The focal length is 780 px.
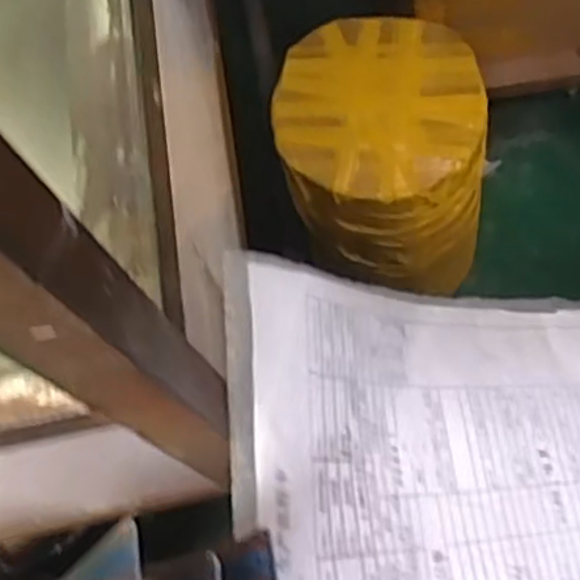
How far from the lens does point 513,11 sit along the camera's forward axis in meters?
0.95

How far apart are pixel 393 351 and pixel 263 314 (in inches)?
3.16

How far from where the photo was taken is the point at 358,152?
775 mm

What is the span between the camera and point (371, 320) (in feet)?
1.23

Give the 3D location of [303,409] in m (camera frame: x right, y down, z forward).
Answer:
(0.006, 0.050, 0.331)

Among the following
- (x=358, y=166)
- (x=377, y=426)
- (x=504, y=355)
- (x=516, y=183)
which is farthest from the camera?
(x=516, y=183)

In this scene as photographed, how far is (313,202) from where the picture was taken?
816 millimetres

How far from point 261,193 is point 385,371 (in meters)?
0.72

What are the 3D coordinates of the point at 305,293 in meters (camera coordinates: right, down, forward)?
(0.008, 0.002, 0.348)

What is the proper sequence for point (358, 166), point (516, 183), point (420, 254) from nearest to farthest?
1. point (358, 166)
2. point (420, 254)
3. point (516, 183)

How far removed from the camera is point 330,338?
35.2 cm

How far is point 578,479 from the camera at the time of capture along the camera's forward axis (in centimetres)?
38.7

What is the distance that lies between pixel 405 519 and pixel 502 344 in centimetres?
11.7

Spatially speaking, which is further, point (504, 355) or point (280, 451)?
point (504, 355)

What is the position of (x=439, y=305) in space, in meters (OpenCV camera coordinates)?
(0.079, 0.008, 0.406)

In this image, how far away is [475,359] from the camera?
402 millimetres

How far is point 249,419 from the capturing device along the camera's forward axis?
31.0 centimetres

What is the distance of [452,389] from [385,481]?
65mm

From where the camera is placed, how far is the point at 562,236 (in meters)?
1.07

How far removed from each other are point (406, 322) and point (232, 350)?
0.11m

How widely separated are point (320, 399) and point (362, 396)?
0.03m

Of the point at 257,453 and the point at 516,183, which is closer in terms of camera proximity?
the point at 257,453

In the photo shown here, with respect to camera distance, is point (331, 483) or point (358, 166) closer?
point (331, 483)
